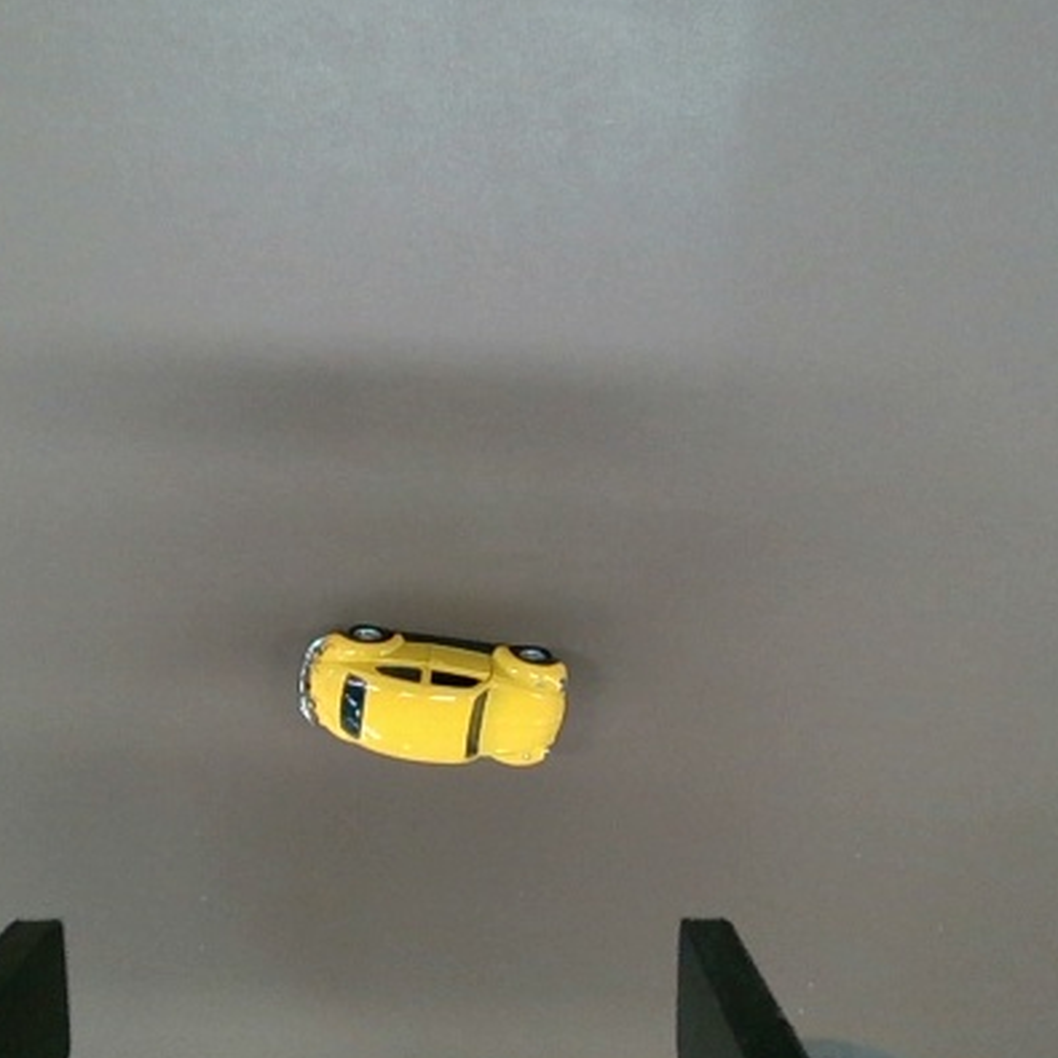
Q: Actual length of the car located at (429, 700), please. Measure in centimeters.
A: roughly 11 cm
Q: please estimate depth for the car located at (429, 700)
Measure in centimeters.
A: roughly 41 cm
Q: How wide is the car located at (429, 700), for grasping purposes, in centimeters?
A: roughly 5 cm
